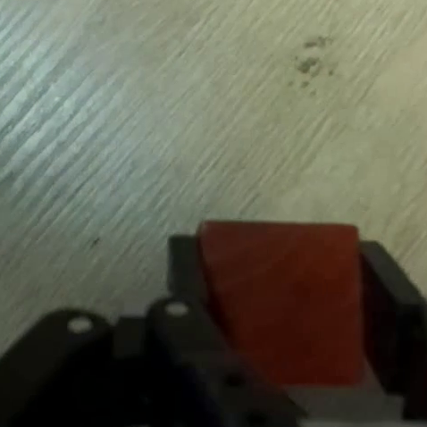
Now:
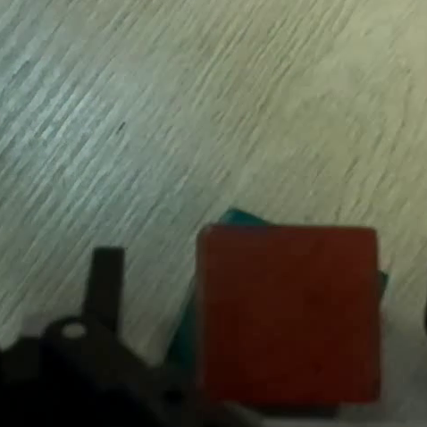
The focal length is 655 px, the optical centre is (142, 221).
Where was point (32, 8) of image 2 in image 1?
[20, 121]
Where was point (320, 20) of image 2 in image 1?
[287, 153]
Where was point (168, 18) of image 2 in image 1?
[147, 140]
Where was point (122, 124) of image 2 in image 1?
[97, 238]
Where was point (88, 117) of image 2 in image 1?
[66, 229]
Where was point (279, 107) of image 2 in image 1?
hidden
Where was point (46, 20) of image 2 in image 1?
[32, 133]
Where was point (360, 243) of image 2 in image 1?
moved
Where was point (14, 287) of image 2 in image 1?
out of view
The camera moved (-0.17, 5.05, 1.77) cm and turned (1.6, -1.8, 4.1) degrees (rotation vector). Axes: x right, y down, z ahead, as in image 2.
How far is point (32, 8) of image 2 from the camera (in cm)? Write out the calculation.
In image 1: (20, 121)
Lens distortion: small
Corrected for the turn = (20, 121) rotated by (-1.6, 1.8, -4.1) degrees = (35, 148)
Parallax in y = 148 - 8 = 140 px
Pixels from centre = 148 - 221 = -73 px
Depth = (focal length · move down - pixels from centre · move ahead) / parallax = (655 · 5.05 - (-73) · 1.77) / 140 = (3307.75 - (-129.21)) / 140 = 3436.96 / 140 = 24.5 cm
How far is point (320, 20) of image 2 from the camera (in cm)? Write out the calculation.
In image 1: (287, 153)
Lens distortion: small
Corrected for the turn = (287, 153) rotated by (-1.6, 1.8, -4.1) degrees = (304, 160)
Parallax in y = 160 - 20 = 140 px
Pixels from centre = 160 - 221 = -61 px
Depth = (focal length · move down - pixels from centre · move ahead) / parallax = (655 · 5.05 - (-61) · 1.77) / 140 = (3307.75 - (-107.97)) / 140 = 3415.72 / 140 = 24.4 cm
